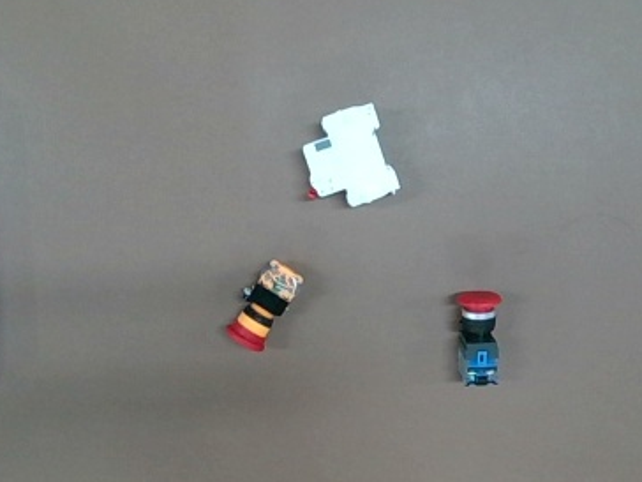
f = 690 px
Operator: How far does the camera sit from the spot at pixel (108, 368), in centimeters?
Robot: Approximately 62 cm.
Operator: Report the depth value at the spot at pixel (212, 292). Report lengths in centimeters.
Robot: Depth: 61 cm.
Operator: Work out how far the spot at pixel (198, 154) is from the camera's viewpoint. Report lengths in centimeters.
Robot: 60 cm or so.
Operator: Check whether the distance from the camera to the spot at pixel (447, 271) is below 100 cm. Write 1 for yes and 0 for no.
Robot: 1
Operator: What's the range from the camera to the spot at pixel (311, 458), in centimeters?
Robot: It's about 62 cm away.
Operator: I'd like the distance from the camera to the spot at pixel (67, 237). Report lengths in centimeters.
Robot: It's about 61 cm away.
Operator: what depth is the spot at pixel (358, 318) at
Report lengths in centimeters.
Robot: Depth: 61 cm.
